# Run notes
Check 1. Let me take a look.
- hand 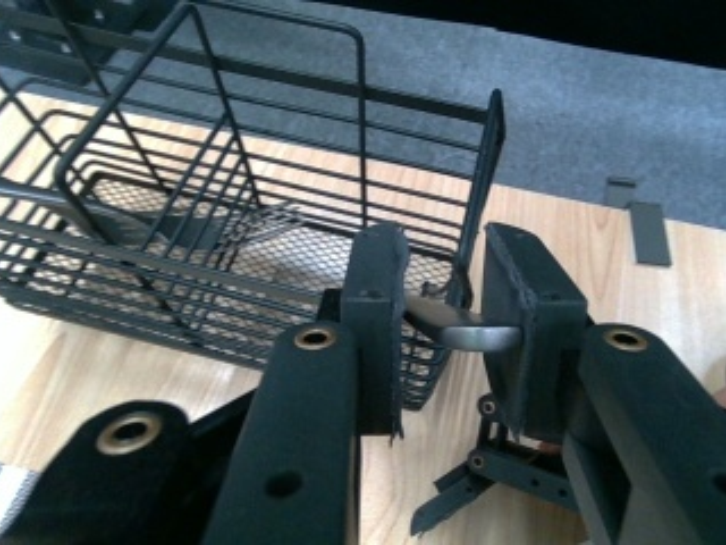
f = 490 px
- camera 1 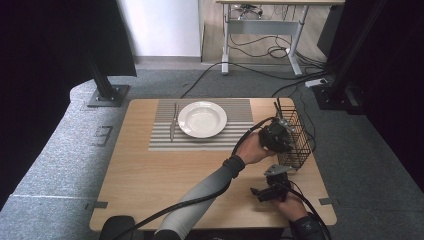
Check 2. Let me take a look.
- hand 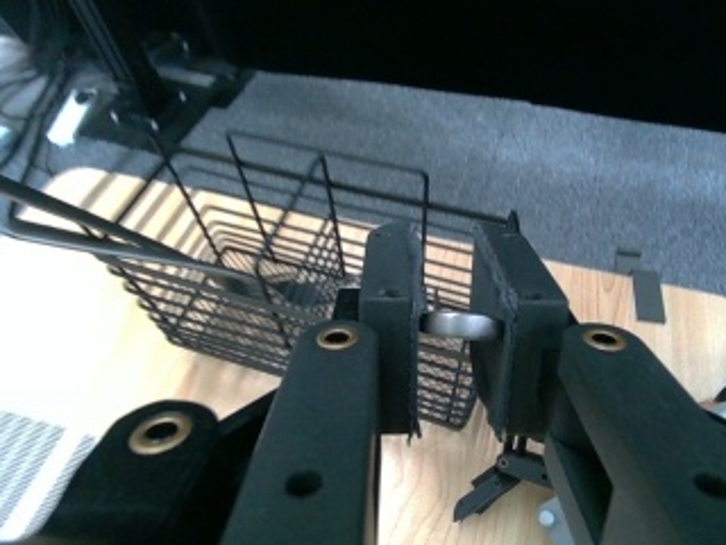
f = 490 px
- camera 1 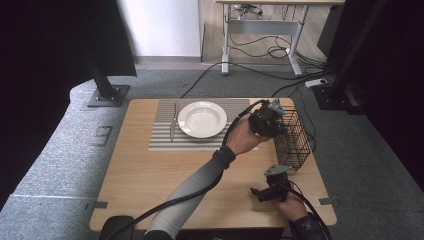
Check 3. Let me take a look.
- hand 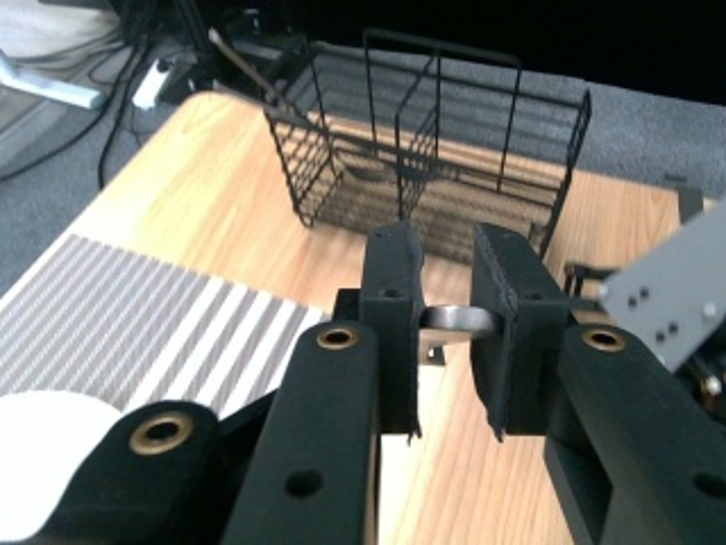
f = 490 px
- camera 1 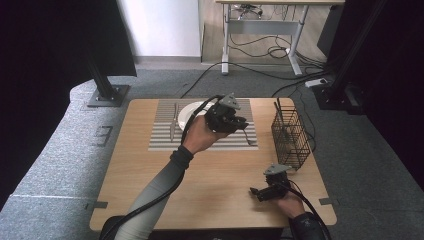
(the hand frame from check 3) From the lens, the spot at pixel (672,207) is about 406 millimeters away.
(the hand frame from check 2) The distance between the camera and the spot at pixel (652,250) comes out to 1104 millimeters.
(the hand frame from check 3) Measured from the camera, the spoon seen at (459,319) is 90 millimeters away.
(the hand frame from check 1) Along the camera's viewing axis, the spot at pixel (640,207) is 293 millimeters out.
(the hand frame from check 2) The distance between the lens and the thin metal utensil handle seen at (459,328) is 90 millimeters.
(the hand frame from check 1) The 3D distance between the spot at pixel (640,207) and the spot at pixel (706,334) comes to 86 millimeters.
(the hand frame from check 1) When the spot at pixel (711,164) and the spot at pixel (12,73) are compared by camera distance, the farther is the spot at pixel (12,73).
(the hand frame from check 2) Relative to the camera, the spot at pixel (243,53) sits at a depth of 1366 millimeters.
